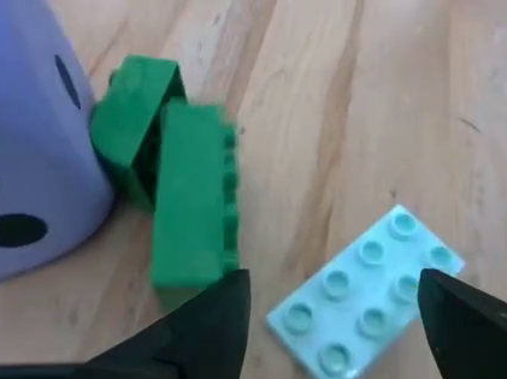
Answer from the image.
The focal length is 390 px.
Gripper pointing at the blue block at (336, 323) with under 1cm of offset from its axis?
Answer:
No.
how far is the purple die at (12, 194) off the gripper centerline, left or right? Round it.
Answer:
Approximately 9cm left.
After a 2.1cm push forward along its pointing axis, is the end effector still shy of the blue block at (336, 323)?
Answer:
No.
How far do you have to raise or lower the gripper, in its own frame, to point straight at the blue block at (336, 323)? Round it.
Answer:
Shift 2cm down.
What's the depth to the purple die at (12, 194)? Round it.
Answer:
Around 10cm.
